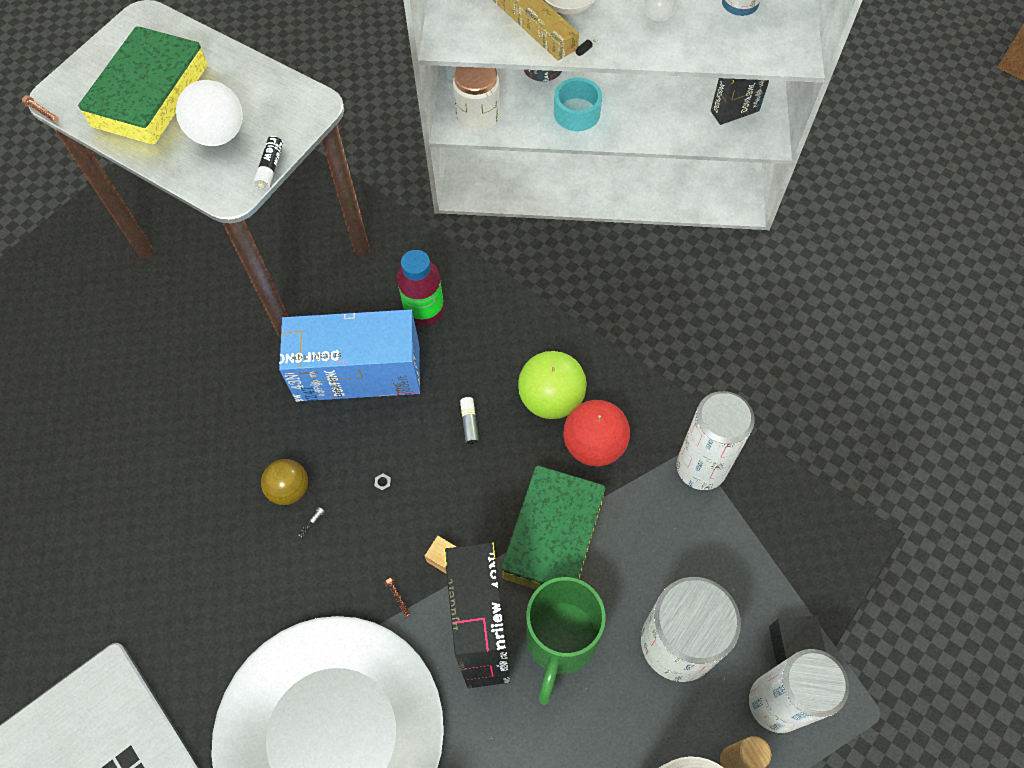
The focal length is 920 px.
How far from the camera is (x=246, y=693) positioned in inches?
33.69

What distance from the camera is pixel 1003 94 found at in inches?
82.63

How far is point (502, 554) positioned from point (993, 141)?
1704mm

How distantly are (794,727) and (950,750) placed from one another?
881 millimetres

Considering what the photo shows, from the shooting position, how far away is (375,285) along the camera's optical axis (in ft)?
3.505

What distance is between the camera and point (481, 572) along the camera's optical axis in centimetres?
73.7

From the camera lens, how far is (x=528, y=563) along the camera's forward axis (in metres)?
0.883

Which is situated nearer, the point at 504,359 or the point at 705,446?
the point at 705,446

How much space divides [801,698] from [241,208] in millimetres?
626

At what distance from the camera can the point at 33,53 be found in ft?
7.197

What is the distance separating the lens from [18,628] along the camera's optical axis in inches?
35.40

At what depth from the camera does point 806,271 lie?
1.895 meters

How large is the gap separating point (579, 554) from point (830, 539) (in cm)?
26.0

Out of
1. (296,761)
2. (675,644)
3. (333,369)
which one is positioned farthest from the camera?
(333,369)

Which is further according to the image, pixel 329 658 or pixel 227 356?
pixel 227 356

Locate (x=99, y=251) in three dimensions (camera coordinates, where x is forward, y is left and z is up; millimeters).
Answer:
(1094, 491, 158)

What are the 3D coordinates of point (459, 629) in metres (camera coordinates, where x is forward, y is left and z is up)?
(0.717, 0.041, -0.192)

